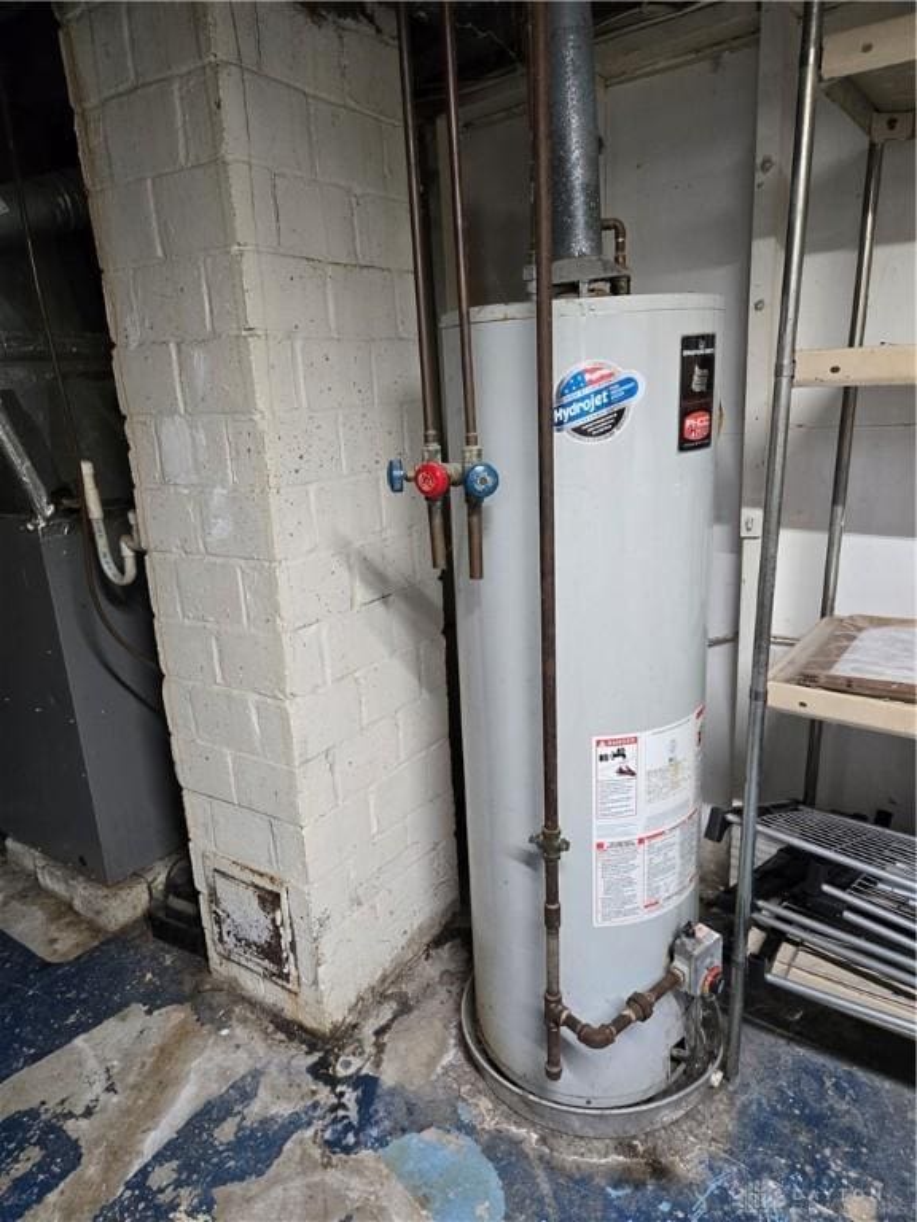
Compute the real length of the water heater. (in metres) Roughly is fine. About 1.4 m, I think.
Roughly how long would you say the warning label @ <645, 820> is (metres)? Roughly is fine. 0.4 m or so.
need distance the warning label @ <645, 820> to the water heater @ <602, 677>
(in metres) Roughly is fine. ~0.3 m
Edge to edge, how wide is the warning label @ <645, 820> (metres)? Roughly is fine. roughly 0.2 m
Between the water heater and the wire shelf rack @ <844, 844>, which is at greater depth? The wire shelf rack, by depth.
